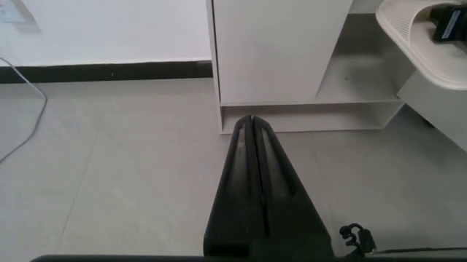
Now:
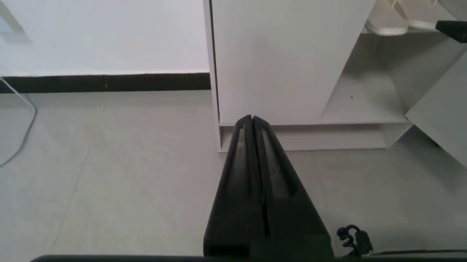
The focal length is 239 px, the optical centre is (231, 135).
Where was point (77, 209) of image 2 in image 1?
[88, 188]
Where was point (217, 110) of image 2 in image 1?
[218, 90]
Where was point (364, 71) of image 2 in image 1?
[357, 55]
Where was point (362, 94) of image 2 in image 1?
[355, 76]
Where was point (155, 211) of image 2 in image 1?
[161, 188]
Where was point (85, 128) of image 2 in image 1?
[93, 114]
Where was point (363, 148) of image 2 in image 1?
[358, 129]
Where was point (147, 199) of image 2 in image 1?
[153, 178]
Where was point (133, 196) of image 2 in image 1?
[140, 175]
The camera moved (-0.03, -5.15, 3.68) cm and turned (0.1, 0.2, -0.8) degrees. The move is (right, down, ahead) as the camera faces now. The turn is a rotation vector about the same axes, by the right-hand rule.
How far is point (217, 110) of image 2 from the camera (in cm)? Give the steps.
In image 1: (218, 90)
Lens distortion: small
With the camera's turn undone = (218, 90) rotated by (-0.1, -0.2, 0.8) degrees = (218, 90)
Parallax in y = 90 − 110 = -20 px
Pixels from centre = 90 − 135 = -45 px
Depth = (focal length × move down − pixels from centre × move ahead) / parallax = (239 × (-5.15) − (-45) × 3.68) / (-20) = (-1230.85 − (-165.6)) / (-20) = -1065.25 / (-20) = 53.3 cm
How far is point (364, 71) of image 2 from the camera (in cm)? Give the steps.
In image 1: (357, 55)
Lens distortion: small
With the camera's turn undone = (357, 55) rotated by (-0.1, -0.2, 0.8) degrees = (357, 57)
Parallax in y = 57 − 71 = -14 px
Pixels from centre = 57 − 135 = -78 px
Depth = (focal length × move down − pixels from centre × move ahead) / parallax = (239 × (-5.15) − (-78) × 3.68) / (-14) = (-1230.85 − (-287.04)) / (-14) = -943.81 / (-14) = 67.4 cm
